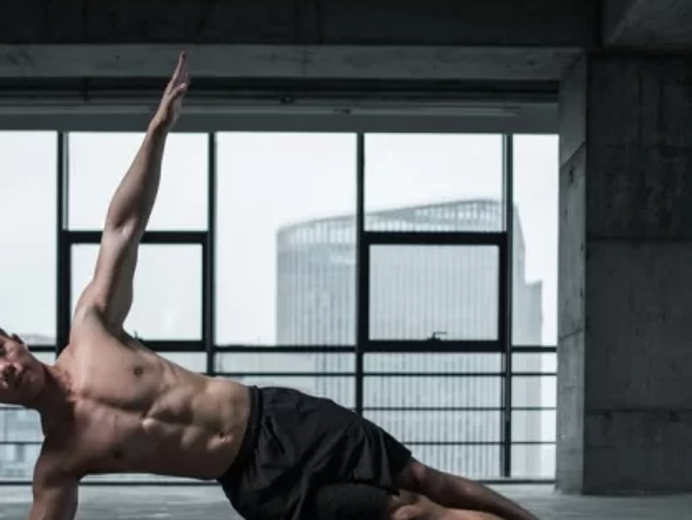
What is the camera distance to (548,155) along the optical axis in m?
10.9

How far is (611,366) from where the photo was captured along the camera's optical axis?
811 centimetres

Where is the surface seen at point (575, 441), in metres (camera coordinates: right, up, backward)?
(1.37, -1.09, -8.24)

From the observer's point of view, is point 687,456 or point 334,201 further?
point 334,201

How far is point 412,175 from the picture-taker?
10.8 metres

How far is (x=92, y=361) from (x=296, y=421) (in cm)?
58

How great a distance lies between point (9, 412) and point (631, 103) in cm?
551

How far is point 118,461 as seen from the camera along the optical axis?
3542 millimetres

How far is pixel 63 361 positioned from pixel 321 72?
518cm

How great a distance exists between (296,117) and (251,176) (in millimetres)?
831

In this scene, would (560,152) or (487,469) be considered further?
(487,469)

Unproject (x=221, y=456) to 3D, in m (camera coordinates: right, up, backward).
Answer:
(-0.33, -0.52, -3.59)

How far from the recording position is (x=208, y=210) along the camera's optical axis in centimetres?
1070

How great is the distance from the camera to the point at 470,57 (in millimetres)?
8320

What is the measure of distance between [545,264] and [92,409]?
7497 millimetres

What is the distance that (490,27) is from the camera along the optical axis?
8.17 metres

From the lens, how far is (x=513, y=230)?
10805 millimetres

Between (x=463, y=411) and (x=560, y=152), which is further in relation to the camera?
(x=463, y=411)

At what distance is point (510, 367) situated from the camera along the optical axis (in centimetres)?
1085

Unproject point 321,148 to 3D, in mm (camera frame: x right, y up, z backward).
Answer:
(-200, 885, -10807)

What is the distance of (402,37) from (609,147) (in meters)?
1.40
